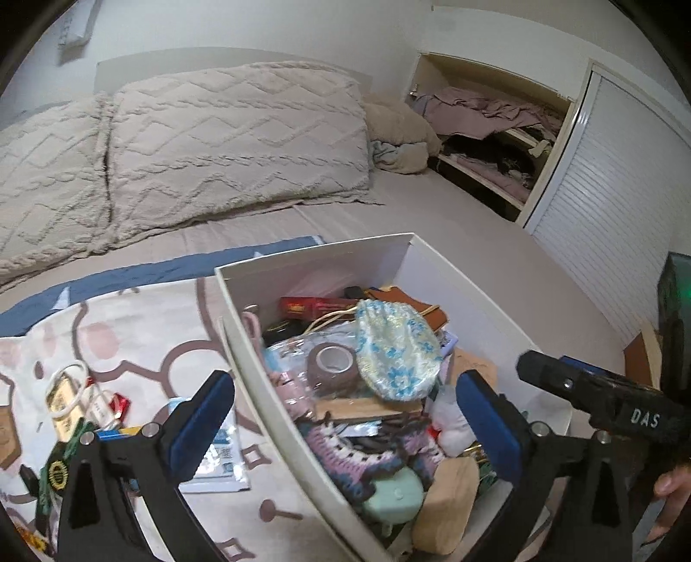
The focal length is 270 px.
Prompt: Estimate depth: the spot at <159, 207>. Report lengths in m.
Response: 0.397

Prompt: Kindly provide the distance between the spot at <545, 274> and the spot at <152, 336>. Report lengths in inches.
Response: 38.5

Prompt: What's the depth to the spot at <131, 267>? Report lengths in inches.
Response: 11.4

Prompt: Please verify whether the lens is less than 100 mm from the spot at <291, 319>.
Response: No

